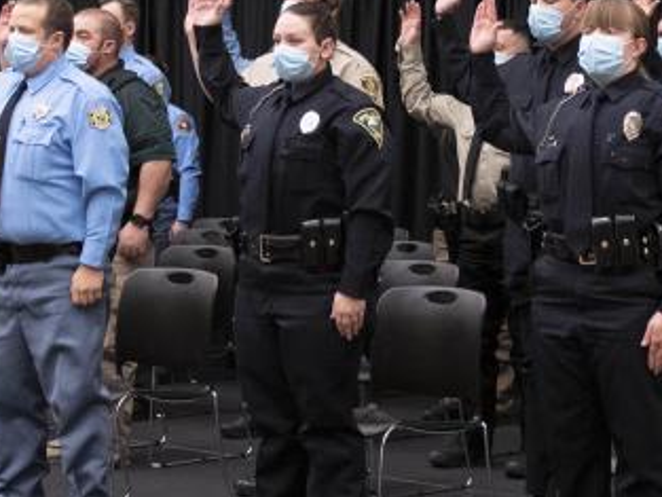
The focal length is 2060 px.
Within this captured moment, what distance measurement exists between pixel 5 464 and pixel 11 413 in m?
0.17

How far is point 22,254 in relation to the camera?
6567 millimetres

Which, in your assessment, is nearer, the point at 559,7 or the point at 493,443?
the point at 559,7

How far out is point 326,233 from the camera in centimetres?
599

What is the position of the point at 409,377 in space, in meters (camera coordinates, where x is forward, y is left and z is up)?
(6.52, -0.25, -0.41)

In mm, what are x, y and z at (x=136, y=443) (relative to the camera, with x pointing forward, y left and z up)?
(8468, 795, -795)

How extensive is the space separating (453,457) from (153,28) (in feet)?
16.9

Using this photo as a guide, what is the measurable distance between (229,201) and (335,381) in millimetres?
6093

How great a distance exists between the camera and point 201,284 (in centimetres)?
702

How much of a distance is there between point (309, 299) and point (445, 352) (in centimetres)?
61

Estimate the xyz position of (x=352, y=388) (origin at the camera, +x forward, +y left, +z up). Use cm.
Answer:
(605, -6, -41)

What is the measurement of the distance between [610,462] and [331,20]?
1.67m

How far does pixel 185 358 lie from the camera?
7023 mm

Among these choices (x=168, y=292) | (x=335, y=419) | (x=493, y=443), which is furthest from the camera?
(x=493, y=443)

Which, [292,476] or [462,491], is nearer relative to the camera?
[292,476]

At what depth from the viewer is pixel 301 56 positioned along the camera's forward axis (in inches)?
238

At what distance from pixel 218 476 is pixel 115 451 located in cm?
44

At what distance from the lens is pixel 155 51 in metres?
12.5

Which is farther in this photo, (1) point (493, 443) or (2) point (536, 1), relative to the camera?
(1) point (493, 443)

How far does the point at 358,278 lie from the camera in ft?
19.4

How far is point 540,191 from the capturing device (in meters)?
5.50

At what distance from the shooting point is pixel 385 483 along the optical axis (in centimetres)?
764

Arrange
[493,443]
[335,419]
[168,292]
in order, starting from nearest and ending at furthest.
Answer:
[335,419], [168,292], [493,443]
